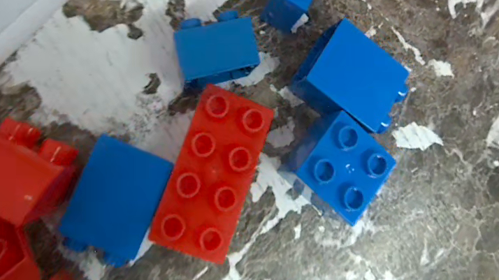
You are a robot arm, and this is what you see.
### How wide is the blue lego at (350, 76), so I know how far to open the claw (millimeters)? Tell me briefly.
Approximately 43 mm.

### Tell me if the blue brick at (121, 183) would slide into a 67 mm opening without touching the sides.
yes

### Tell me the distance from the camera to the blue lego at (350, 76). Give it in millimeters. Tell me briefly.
202 mm from the camera.

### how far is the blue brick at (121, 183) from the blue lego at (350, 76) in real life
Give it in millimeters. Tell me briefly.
That's roughly 101 mm.

